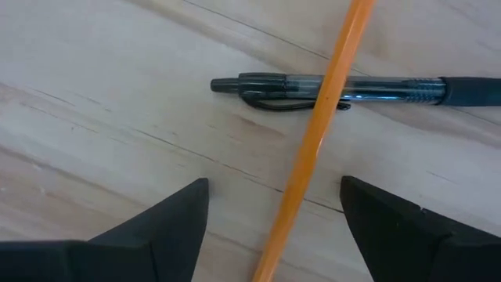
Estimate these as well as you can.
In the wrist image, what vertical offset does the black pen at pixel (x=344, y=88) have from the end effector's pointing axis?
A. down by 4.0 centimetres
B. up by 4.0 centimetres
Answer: B
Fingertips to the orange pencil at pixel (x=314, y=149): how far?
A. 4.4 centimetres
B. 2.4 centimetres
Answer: B
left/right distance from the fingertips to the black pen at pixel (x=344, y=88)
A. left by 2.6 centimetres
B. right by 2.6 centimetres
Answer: B
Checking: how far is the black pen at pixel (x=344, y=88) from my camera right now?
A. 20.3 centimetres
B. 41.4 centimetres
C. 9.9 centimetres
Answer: C
